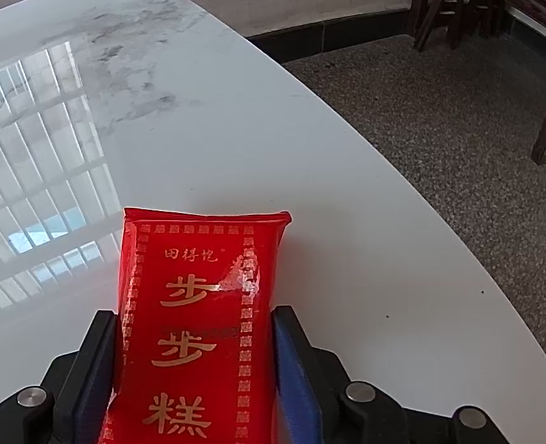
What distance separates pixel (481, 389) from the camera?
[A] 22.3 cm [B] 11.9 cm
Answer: [B] 11.9 cm
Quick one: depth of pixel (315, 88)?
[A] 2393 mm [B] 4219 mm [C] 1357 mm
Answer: [C] 1357 mm
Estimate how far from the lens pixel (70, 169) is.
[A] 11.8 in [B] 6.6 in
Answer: [B] 6.6 in
